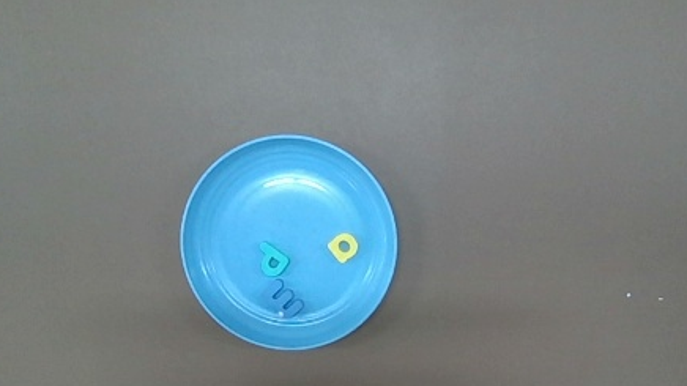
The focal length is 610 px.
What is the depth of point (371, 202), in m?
0.560
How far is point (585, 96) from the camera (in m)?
0.562
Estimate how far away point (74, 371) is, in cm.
59.8
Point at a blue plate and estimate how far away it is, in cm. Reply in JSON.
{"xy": [287, 227], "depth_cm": 57.0}
